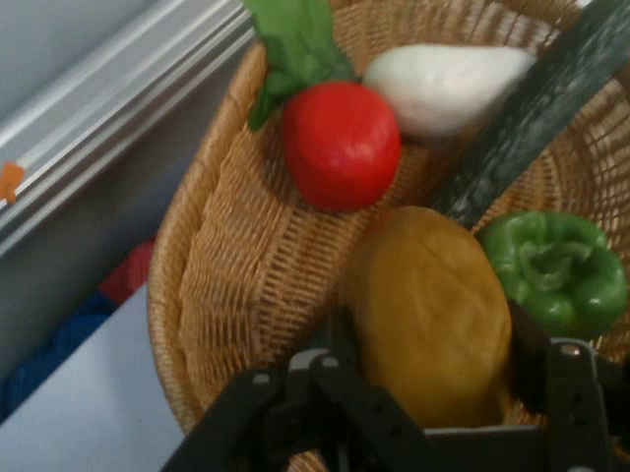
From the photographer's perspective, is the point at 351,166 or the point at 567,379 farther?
the point at 351,166

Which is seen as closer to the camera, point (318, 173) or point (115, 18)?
point (318, 173)

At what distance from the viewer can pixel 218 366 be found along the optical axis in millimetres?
313

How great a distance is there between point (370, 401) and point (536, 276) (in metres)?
0.211

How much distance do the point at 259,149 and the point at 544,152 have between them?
0.196 meters

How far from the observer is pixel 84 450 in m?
0.313

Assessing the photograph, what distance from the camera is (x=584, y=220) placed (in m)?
0.308

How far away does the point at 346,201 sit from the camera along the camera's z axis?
0.353 m

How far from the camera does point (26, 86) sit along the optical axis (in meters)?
0.385

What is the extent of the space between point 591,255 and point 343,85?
0.166 m

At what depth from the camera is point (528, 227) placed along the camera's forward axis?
308 mm

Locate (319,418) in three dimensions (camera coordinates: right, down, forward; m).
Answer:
(0.001, 0.040, 0.130)

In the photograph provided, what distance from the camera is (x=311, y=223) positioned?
375mm

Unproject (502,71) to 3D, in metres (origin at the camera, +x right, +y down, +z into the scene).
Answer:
(0.115, -0.101, 0.368)

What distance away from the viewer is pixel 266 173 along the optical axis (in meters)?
0.375

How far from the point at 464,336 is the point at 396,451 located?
0.062m

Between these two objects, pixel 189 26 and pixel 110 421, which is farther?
pixel 189 26
